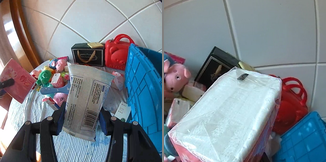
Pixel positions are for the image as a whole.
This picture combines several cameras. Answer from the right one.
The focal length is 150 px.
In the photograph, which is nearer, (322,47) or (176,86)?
(176,86)

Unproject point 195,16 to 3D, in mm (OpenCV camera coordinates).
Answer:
(-222, -327, 646)

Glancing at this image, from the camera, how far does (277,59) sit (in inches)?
30.24

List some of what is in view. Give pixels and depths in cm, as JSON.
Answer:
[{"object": "pink tissue pack", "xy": [227, 121], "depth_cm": 8.0}]

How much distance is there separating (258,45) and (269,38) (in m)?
0.068

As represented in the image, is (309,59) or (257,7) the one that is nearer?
(257,7)

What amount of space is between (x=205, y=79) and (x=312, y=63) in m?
0.576

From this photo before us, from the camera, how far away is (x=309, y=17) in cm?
65.2

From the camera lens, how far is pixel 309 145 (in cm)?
45.9

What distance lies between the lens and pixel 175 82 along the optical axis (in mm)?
482

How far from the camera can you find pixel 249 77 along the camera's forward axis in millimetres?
119

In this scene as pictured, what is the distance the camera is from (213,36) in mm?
704

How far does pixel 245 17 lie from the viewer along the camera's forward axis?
26.10 inches

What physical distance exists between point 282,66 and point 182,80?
519 mm

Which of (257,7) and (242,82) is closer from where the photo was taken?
(242,82)

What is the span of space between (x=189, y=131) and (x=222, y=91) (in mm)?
39

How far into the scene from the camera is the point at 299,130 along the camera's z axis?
54.0cm

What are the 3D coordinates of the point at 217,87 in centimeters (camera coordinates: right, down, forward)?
(-2.0, 0.5, 10.7)
